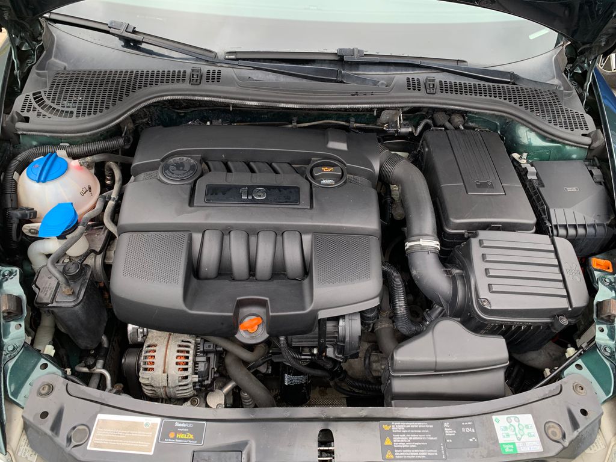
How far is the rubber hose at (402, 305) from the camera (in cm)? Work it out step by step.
Edge pixels: (382, 263), (415, 335)
Actual size ≈ 17.7 cm
Size in pixels = sqrt((415 - 382)^2 + (335 - 263)^2) = 79 px
Focal length ≈ 460 px
Distance from the camera = focal length * actual size / size in pixels = 460 * 17.7 / 79 = 103.1 cm
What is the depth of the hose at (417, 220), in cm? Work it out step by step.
Edge pixels: (384, 147), (449, 315)
Actual size ≈ 39.3 cm
Size in pixels = sqrt((449 - 384)^2 + (315 - 147)^2) = 180 px
Distance from the camera = focal length * actual size / size in pixels = 460 * 39.3 / 180 = 100.4 cm
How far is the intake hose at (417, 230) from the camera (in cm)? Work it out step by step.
Edge pixels: (383, 146), (449, 315)
Actual size ≈ 39.5 cm
Size in pixels = sqrt((449 - 383)^2 + (315 - 146)^2) = 181 px
Distance from the camera = focal length * actual size / size in pixels = 460 * 39.5 / 181 = 100.4 cm
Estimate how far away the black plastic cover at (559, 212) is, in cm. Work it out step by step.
Edge pixels: (513, 158), (610, 244)
Actual size ≈ 32.0 cm
Size in pixels = sqrt((610 - 513)^2 + (244 - 158)^2) = 130 px
Distance from the camera = focal length * actual size / size in pixels = 460 * 32.0 / 130 = 113.2 cm
